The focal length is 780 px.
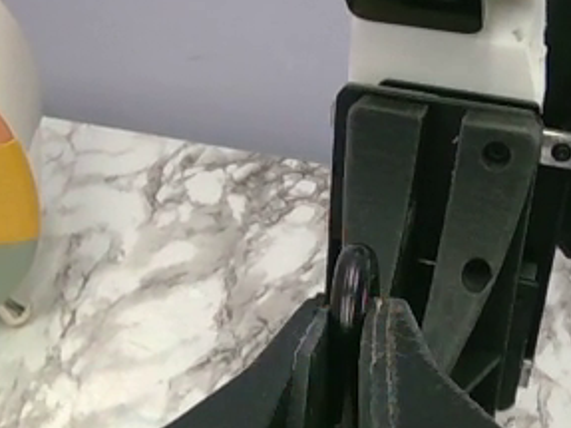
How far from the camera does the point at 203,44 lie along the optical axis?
2.723 ft

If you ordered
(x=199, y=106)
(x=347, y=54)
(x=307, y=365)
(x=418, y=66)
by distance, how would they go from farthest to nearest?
(x=199, y=106)
(x=347, y=54)
(x=418, y=66)
(x=307, y=365)

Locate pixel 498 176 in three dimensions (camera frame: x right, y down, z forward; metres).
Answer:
(0.057, -0.010, 0.206)

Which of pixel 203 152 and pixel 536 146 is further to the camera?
pixel 203 152

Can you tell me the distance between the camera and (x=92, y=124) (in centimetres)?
93.1

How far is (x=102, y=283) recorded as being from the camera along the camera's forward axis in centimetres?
67.9

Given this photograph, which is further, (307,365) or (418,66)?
(418,66)

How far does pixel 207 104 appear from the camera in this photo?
0.873 metres

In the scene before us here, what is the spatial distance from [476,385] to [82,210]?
573mm

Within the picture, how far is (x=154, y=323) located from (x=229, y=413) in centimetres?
56.3

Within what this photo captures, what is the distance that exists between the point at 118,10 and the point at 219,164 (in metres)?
0.192

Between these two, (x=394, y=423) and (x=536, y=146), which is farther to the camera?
(x=536, y=146)

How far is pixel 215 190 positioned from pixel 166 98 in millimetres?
159

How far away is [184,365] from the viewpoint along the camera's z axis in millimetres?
607

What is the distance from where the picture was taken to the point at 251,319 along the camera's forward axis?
644 mm

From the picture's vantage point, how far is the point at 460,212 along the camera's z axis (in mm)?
208

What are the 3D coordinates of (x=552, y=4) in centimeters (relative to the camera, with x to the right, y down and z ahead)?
(9.5, -7.4, 26.8)

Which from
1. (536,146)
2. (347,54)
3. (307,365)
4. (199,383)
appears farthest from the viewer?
(347,54)

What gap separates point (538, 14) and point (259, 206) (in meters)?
0.558

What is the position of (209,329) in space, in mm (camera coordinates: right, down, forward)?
(-59, 92, 635)

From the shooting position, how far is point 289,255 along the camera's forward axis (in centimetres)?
70.4

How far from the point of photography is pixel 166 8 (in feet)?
2.687

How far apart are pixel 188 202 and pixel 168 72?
0.571 ft
